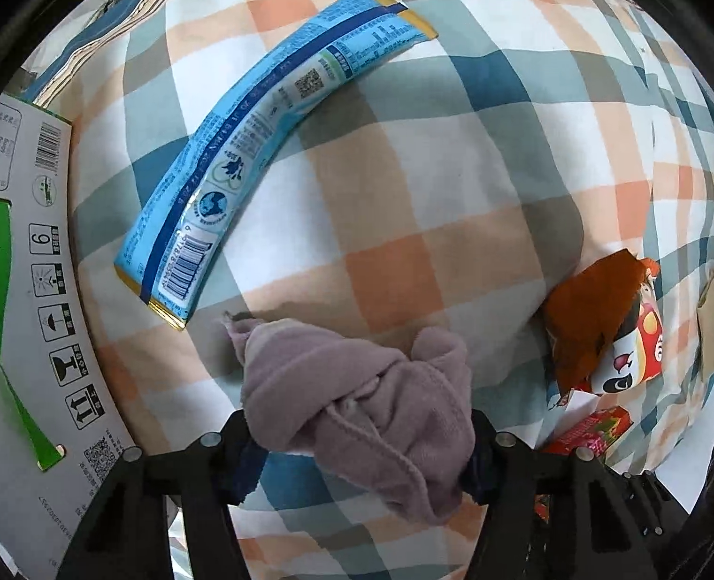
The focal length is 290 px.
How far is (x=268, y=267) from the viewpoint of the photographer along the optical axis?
9.9 cm

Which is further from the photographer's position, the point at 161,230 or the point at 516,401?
the point at 516,401

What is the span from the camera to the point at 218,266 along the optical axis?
0.097m

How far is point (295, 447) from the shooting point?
0.262ft

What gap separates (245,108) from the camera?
80mm

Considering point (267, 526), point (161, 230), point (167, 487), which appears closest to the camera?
point (167, 487)

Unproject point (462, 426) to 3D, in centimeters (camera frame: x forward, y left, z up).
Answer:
(7.6, -3.2, -4.1)

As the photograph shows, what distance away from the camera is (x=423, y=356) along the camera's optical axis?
0.315 ft

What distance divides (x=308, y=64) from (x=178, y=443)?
0.549ft

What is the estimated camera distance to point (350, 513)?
0.113 metres

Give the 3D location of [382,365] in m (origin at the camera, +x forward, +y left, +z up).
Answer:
(0.085, -0.008, -0.023)

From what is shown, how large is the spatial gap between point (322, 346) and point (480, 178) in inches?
3.34

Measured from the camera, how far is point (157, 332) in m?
0.097

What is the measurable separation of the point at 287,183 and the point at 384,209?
1.39 inches

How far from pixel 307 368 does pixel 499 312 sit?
3.11 inches

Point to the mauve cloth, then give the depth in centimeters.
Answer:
(354, 409), 7.8 centimeters

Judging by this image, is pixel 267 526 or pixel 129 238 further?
pixel 267 526

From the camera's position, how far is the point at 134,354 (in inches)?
3.80
